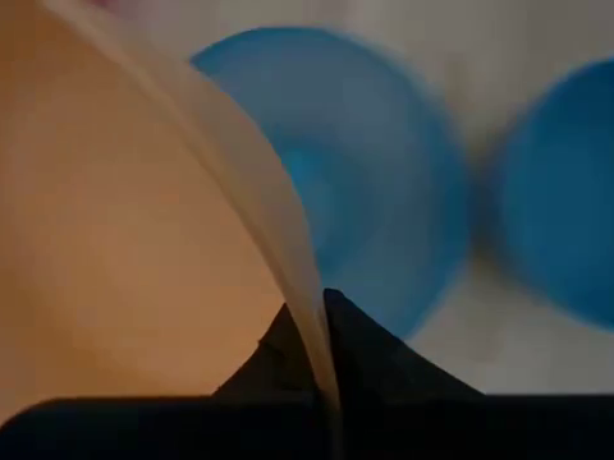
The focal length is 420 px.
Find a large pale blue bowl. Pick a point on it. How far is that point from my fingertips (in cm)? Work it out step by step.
Where the fingertips would meet: pixel (322, 306), depth ≈ 11.0 cm
Large pale blue bowl: pixel (351, 122), depth ≈ 26.9 cm
Forward = object depth - fingertip depth = 26.9 - 11.0 = 15.9 cm
Right of the fingertips ≈ 3.3 cm
Down from the fingertips ≈ -9.2 cm
Distance = √(forward² + right² + down²) = √(15.9² + 3.3² + (-9.2)²) = 18.7 cm
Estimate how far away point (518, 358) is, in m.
0.29
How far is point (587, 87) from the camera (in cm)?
25.1
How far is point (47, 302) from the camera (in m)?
0.15
